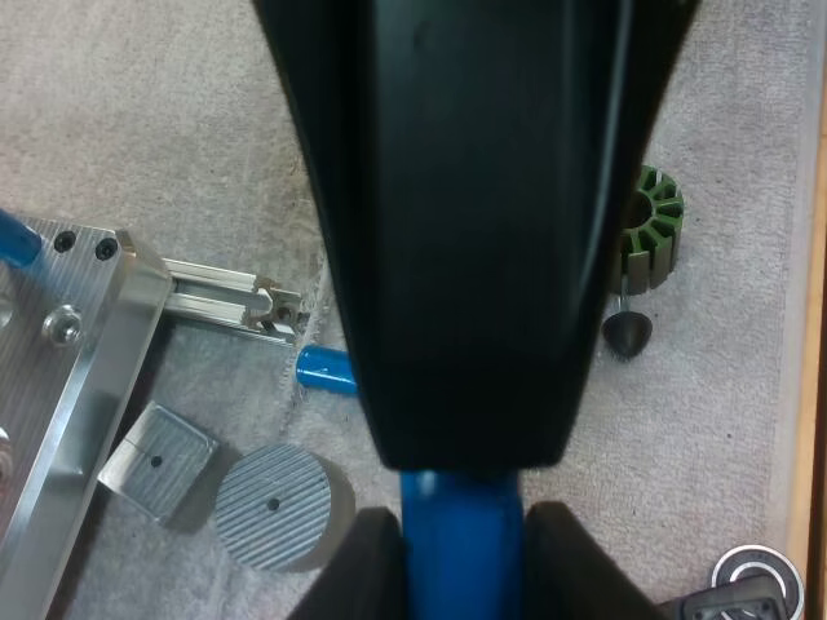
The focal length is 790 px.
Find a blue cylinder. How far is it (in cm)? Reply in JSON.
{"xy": [459, 516], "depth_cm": 8.7}
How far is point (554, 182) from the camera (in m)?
0.065
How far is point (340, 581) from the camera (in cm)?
7.5
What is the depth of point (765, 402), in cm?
30.9
